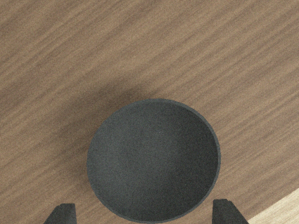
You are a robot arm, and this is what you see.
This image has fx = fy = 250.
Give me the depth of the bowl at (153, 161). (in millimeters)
~277 mm
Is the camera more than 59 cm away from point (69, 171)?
no
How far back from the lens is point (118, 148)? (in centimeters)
~26.9 cm
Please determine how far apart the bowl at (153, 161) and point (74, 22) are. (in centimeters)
~16.7 cm
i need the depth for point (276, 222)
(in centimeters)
~119.5 cm
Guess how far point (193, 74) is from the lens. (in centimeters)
~26.5 cm
